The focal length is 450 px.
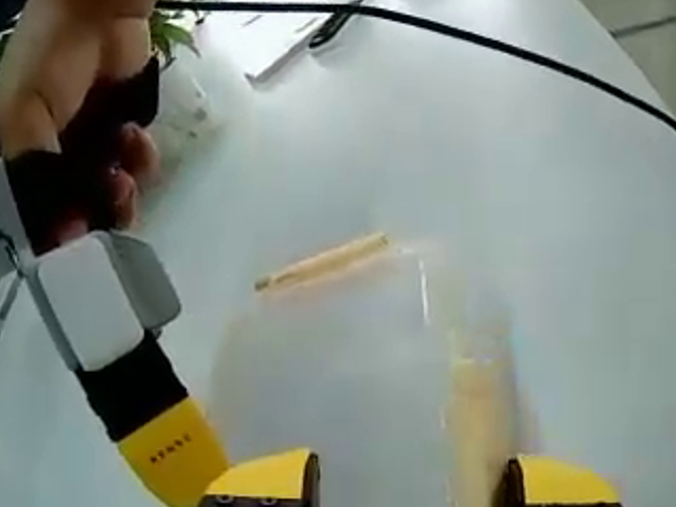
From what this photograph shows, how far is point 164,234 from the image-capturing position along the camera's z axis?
48.1 cm

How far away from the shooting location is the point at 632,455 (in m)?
0.132

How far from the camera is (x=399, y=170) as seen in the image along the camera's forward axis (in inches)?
12.19

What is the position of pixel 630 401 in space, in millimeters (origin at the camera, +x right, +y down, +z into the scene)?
(115, 61, 144)

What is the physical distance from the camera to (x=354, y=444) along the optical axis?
20.7 cm

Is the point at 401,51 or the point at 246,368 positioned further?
the point at 401,51

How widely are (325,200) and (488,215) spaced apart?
0.446 feet

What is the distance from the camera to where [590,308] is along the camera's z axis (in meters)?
0.178

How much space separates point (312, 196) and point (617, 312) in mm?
243

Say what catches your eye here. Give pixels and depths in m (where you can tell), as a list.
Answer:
- white desk [594, 215]: 0.202 m
- clear container [361, 427]

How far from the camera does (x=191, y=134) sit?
0.577 m

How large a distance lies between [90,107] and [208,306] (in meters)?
0.218

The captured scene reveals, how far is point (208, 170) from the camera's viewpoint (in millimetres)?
516

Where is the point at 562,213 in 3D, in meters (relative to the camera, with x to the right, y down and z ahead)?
(0.118, -0.022, 0.214)

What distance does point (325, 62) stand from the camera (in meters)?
0.519

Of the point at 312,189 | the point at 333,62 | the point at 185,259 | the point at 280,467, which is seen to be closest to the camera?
the point at 280,467

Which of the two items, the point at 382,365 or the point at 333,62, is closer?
the point at 382,365

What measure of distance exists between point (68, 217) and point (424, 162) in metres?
0.237
